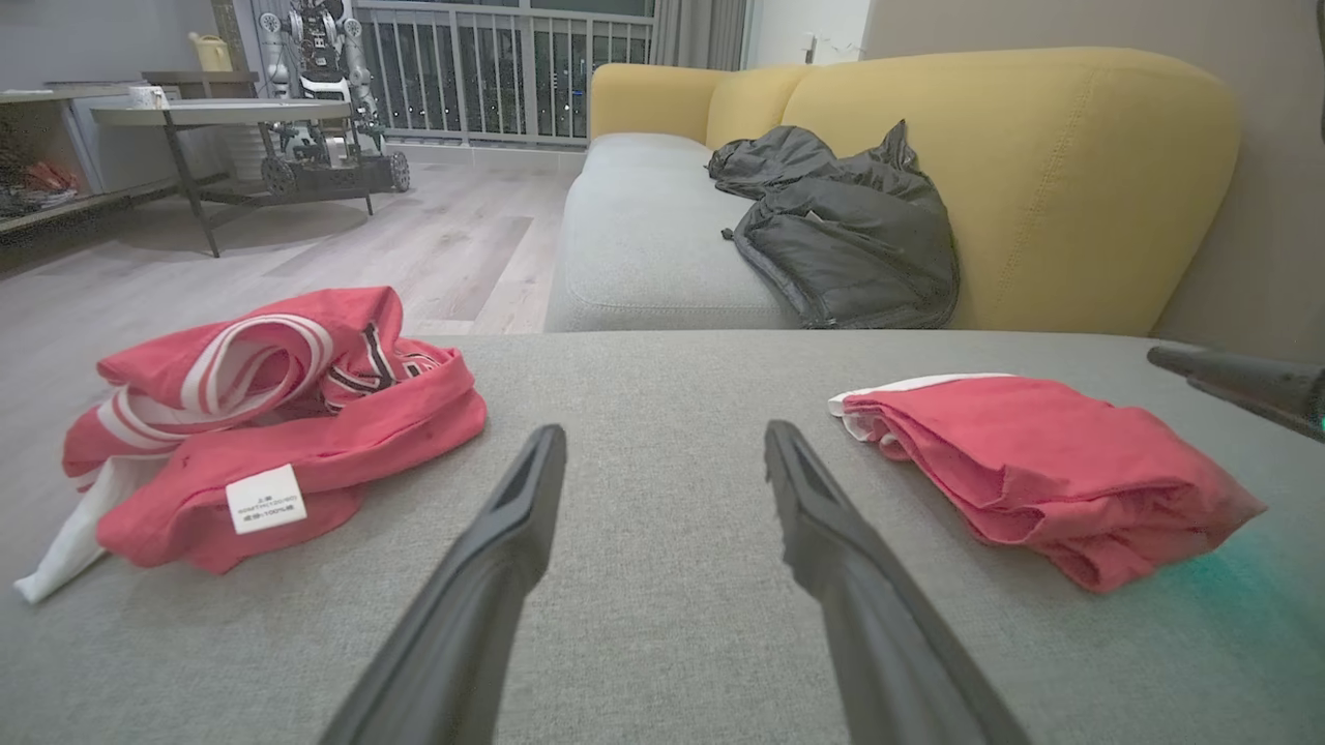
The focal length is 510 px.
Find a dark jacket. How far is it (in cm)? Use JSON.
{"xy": [844, 234], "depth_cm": 67.0}
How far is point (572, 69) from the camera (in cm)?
339.2
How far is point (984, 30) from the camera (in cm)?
112.8
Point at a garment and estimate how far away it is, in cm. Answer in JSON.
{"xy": [1073, 482], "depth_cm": 22.9}
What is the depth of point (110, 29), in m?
1.951
